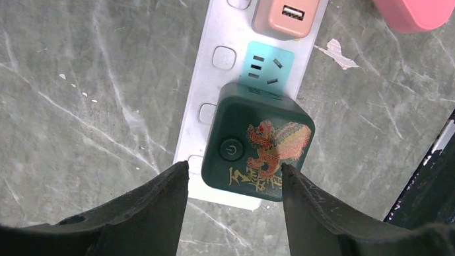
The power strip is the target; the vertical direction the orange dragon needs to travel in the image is up.
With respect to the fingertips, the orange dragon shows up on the right side of the frame.
